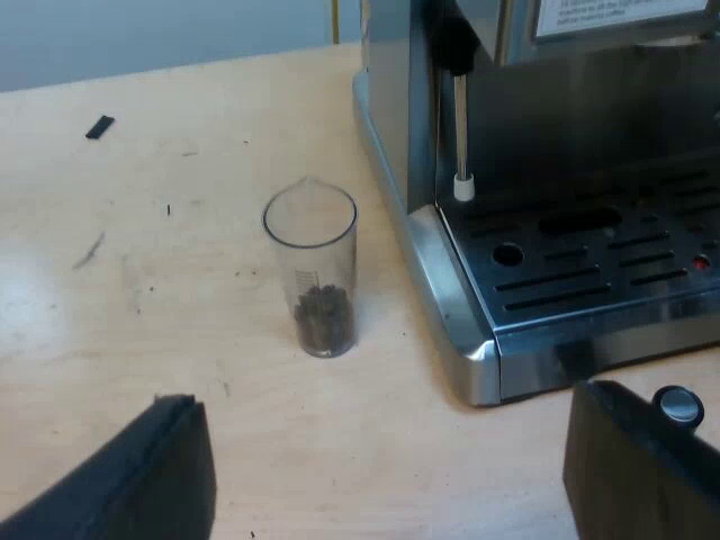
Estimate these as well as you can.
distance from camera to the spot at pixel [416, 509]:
38.1 centimeters
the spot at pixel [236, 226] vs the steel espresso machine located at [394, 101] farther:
The spot at pixel [236, 226]
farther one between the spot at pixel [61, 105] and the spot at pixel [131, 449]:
The spot at pixel [61, 105]
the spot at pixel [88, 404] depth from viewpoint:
43.1 centimeters
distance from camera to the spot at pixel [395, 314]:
46.8 centimeters
